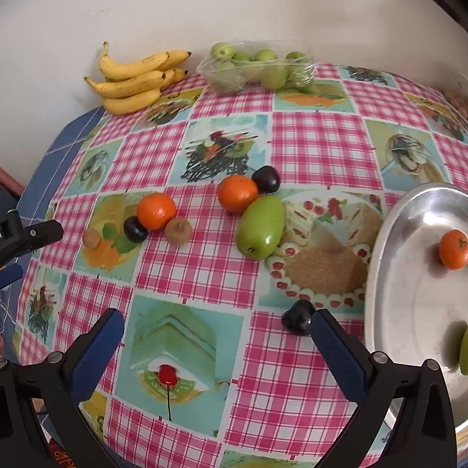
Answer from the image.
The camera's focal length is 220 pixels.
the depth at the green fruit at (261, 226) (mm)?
Roughly 161 millimeters.
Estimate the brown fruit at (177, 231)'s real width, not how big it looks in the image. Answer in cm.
Roughly 2.5 centimeters.
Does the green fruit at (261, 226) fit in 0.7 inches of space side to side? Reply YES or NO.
NO.
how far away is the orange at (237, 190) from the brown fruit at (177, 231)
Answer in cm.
Roughly 6.4 centimeters.
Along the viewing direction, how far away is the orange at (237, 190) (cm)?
Roughly 18.3 centimeters.
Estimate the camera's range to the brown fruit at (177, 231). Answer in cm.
Roughly 19.6 centimeters.
